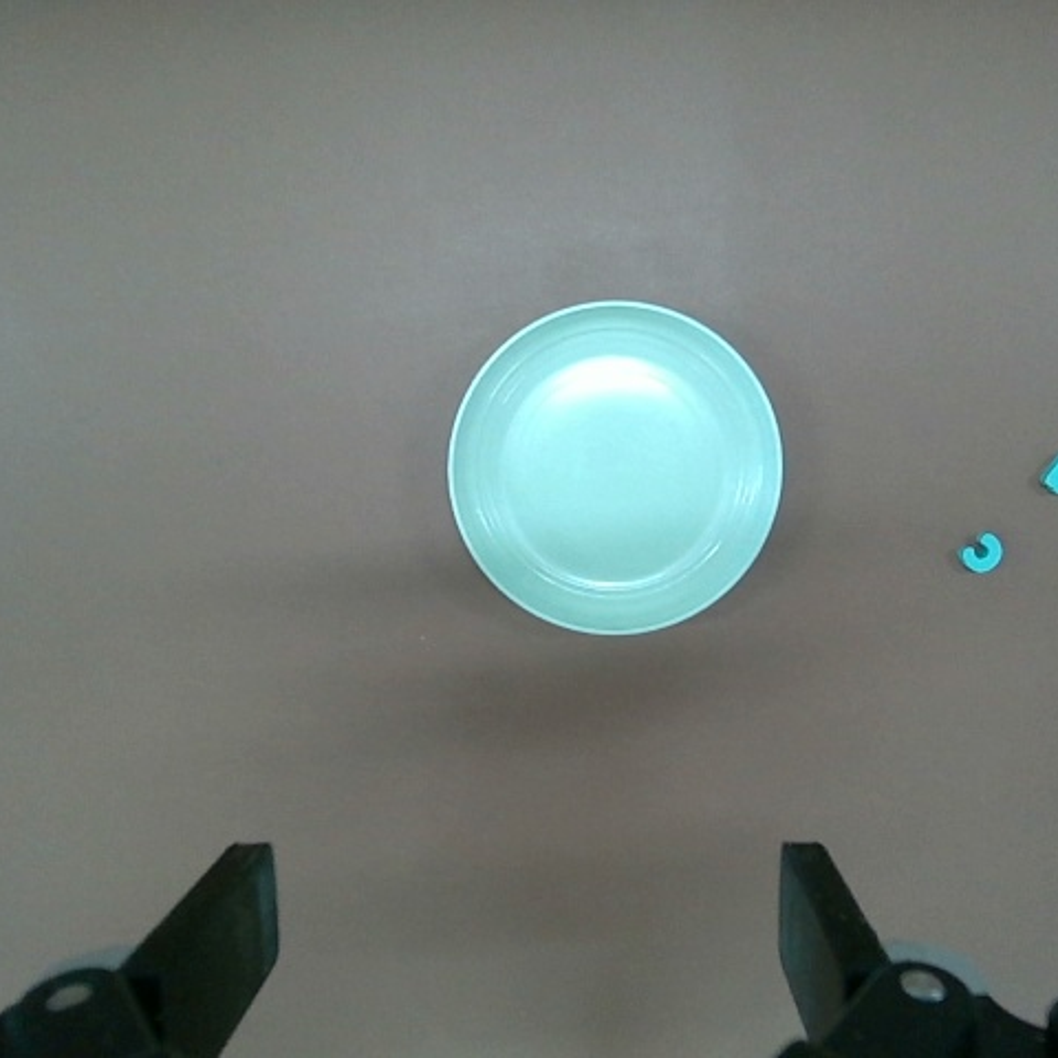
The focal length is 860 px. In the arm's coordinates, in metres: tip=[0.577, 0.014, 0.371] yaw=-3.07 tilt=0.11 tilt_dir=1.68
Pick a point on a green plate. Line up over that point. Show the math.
Green plate: at (616, 466)
Going straight down, the gripper lands at: (564, 520)
Gap right in the picture ≈ 0.032 m
Gap up in the picture ≈ 0.033 m
Picture right, in the arm's axes = (cos(yaw), sin(yaw)) = (cos(-3.07), sin(-3.07)) = (-0.997, -0.072)
Picture up, in the arm's axes = (-sin(yaw), cos(yaw)) = (0.072, -0.997)
Move = gap right × picture right + gap up × picture up = 0.032 × (-0.997, -0.072) + 0.033 × (0.072, -0.997) = (-0.030, -0.035) m
Goal = tip + move = (0.577, 0.014) + (-0.030, -0.035) = (0.547, -0.021) m
Length of the move = √((-0.030)² + (-0.035)²) = 0.046 m
Lined up before the move (within 0.02 m)? 0.046 ≥ 0.02, so no
